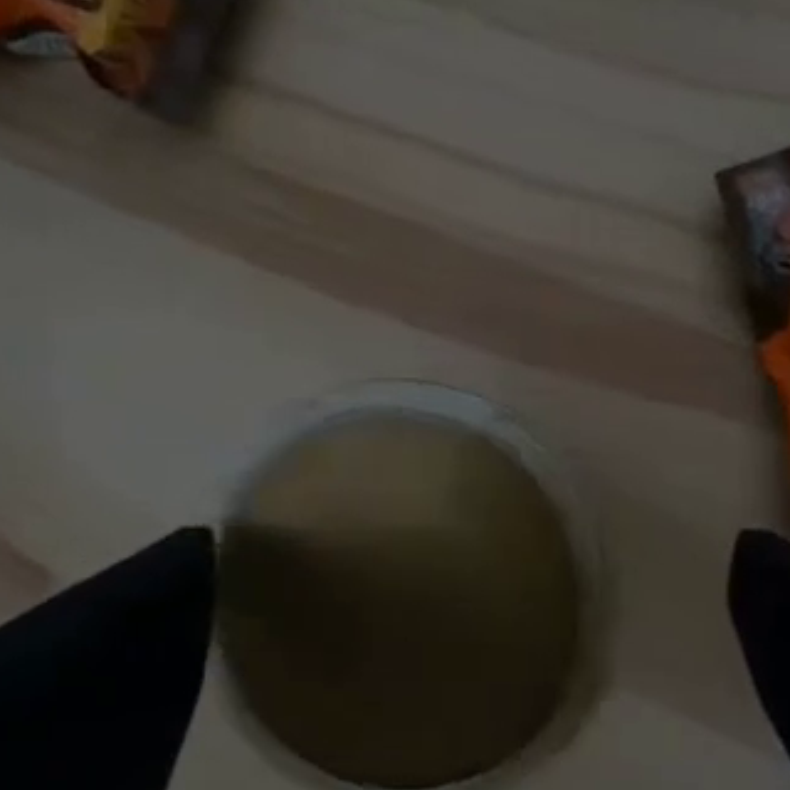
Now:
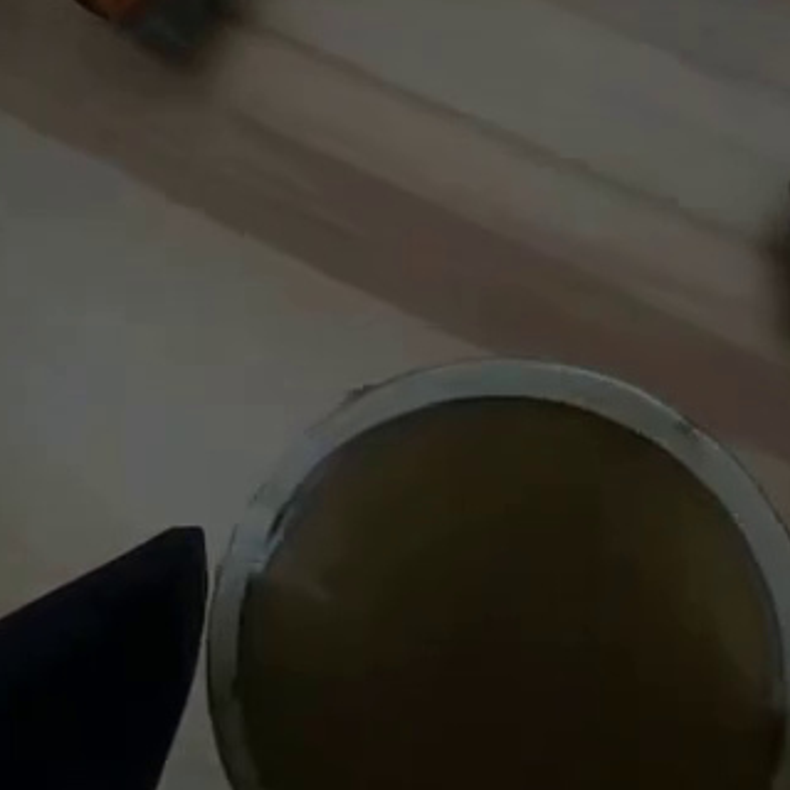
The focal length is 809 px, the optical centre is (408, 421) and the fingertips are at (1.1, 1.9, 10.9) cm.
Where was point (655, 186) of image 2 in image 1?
[605, 189]
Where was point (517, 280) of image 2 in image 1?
[490, 285]
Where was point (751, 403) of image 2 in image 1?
[699, 373]
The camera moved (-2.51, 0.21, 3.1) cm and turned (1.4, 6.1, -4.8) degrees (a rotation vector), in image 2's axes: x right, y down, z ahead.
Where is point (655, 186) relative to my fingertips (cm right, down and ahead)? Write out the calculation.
Match in image 1: (605, 189)
Lens distortion: small
Corrected for the turn = (605, 189) rotated by (-1.4, -6.1, 4.8) degrees = (532, 228)
Disparity in x = 532 - 655 = -123 px
Pixels from centre = 532 - 408 = 124 px
Depth = (focal length * move right - pixels from centre * move ahead) / disparity = (809 * (-2.51) - 124 * 3.1) / (-123) = (-2030.59 - 384.4) / (-123) = -2414.99 / (-123) = 19.6 cm
Right of the camera = (x - centre x) * depth / focal length = (655 - 408) * 19.6 / 809 = 6.0 cm
Down from the camera = (y - centre y) * depth / focal length = (186 - 421) * 19.6 / 809 = -5.7 cm
Offset = (right, down, depth) - fingertips = (6.0, -5.7, 19.6) - (1.1, 1.9, 10.9) = (4.9, -7.6, 8.7) cm
If I closed now, would that point be between the fingertips? no
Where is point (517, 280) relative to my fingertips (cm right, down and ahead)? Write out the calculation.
Match in image 1: (490, 285)
Lens distortion: small
Corrected for the turn = (490, 285) rotated by (-1.4, -6.1, 4.8) degrees = (414, 310)
Disparity in x = 414 - 517 = -103 px
Pixels from centre = 414 - 408 = 6 px
Depth = (focal length * move right - pixels from centre * move ahead) / disparity = (809 * (-2.51) - 6 * 3.1) / (-103) = (-2030.59 - 18.6) / (-103) = -2049.19 / (-103) = 19.9 cm
Right of the camera = (x - centre x) * depth / focal length = (517 - 408) * 19.9 / 809 = 2.7 cm
Down from the camera = (y - centre y) * depth / focal length = (280 - 421) * 19.9 / 809 = -3.5 cm
Offset = (right, down, depth) - fingertips = (2.7, -3.5, 19.9) - (1.1, 1.9, 10.9) = (1.6, -5.4, 9.0) cm
If I closed now, would that point be between the fingertips? no
